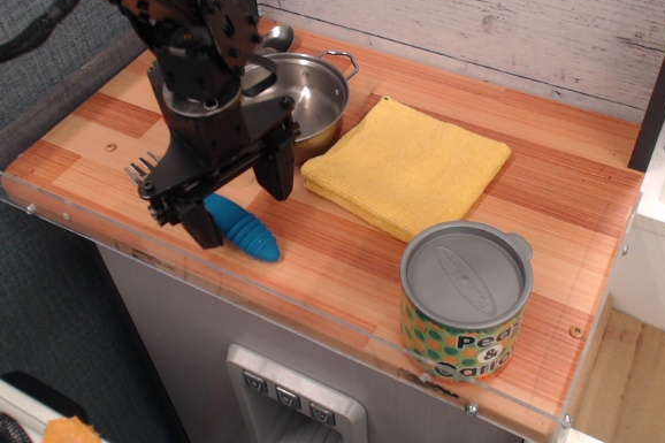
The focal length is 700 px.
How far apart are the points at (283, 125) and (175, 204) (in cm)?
8.1
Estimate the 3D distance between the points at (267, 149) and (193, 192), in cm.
5.0
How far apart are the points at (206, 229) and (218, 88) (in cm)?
9.9
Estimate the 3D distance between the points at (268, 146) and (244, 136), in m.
0.029
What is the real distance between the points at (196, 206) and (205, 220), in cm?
1.5
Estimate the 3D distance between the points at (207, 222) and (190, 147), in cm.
4.5
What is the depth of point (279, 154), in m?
0.413
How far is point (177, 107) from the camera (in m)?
0.349
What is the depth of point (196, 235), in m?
0.403
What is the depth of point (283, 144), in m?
0.412
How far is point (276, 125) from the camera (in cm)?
41.5
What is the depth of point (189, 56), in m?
0.328
